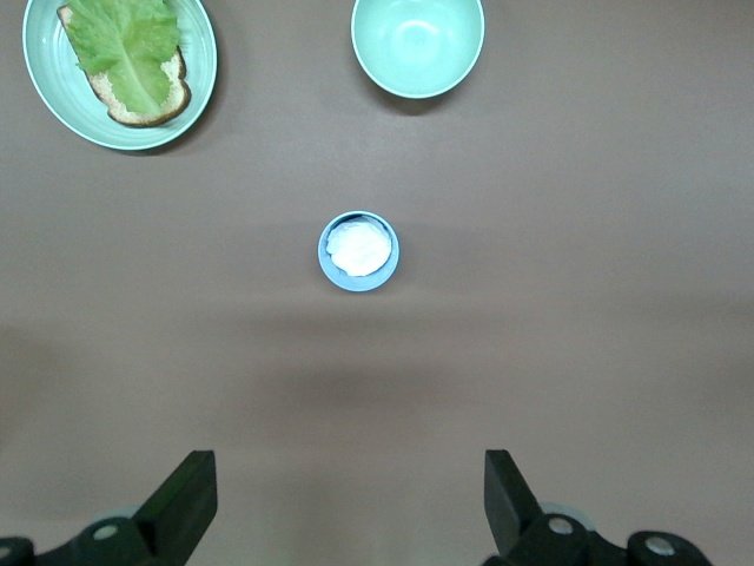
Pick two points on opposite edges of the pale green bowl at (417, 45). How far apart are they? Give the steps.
True size ≈ 12.9 cm
Edge pixels: (355, 49), (481, 49)
Apparent size = 481 - 355 = 126 px
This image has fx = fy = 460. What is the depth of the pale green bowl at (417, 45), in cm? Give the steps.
Distance = focal length × true size / apparent size = 460 × 12.9 / 126 = 47.1 cm
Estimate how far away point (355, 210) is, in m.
0.541
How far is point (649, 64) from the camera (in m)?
0.522
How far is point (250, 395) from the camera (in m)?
0.578
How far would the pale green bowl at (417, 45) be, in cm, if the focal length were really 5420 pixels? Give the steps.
Distance = focal length × true size / apparent size = 5420 × 12.9 / 126 = 554.9 cm
